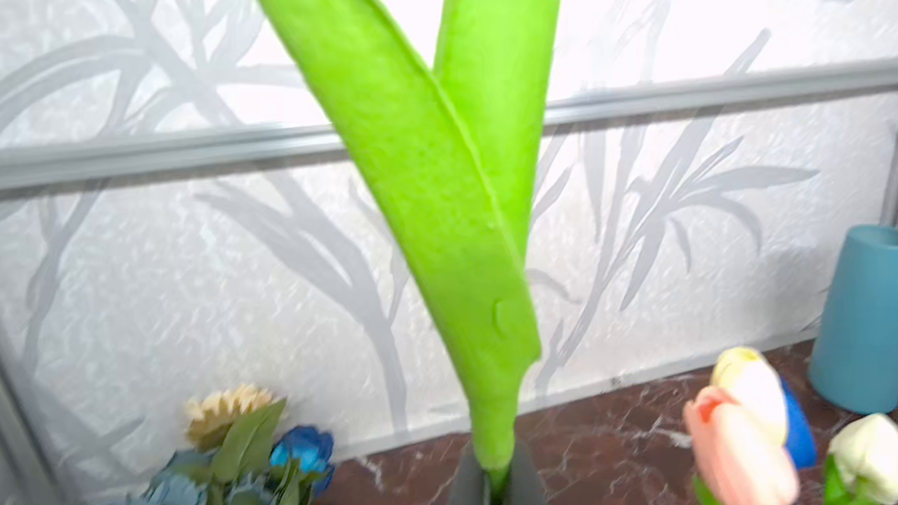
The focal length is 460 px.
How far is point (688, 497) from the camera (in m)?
0.511
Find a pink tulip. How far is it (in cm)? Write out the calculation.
Pixel: (744, 463)
Edges: (706, 485), (764, 429)
Size in the image = √((764 − 706)² + (485 − 429)²) = 81 px
Actual size ≈ 3.3 cm
Depth = focal length × actual size / size in the image = 460 × 3.3 / 81 = 18.7 cm
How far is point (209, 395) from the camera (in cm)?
56.3
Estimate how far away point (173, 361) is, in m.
0.540
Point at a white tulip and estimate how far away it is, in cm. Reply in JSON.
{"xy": [872, 452], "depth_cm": 25.3}
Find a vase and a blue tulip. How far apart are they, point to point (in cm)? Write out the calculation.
Vase: pixel (858, 359), depth ≈ 57.6 cm
Blue tulip: pixel (307, 443), depth ≈ 50.8 cm
Gap across the image ≈ 66.1 cm
Depth gap = 57.6 − 50.8 = 6.8 cm
Total distance = √(gap across the image² + depth gap²) = √(66.1² + 6.8²) = 66.4 cm
